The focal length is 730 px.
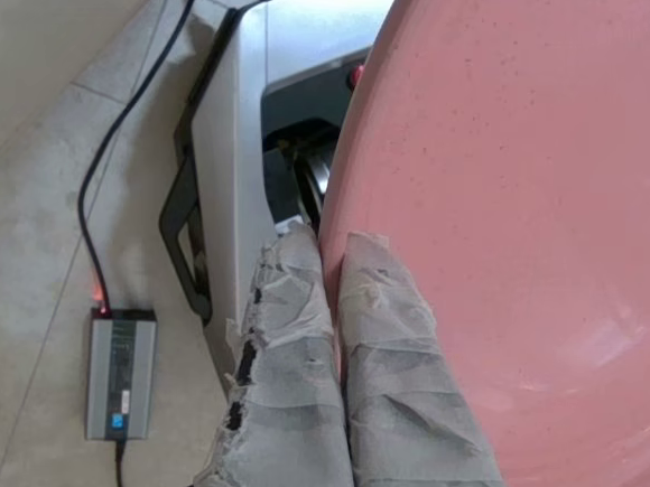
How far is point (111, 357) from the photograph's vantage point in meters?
1.100

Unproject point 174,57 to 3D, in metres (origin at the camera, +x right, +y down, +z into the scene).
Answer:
(-0.221, -0.268, 1.063)

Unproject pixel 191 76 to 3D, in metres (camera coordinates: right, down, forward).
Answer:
(-0.199, -0.244, 1.078)

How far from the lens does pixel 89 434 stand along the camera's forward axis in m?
1.126

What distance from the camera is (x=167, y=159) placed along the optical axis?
1.095 metres

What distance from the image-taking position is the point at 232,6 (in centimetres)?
106.5

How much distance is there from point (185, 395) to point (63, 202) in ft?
1.259

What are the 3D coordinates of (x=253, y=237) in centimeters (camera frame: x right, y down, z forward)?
(-8.9, -0.6, 89.5)

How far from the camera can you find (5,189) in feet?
3.372

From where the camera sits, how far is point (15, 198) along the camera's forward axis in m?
1.036

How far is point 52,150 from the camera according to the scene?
1039mm

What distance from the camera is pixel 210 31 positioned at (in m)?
1.068

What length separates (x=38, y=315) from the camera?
1091 mm
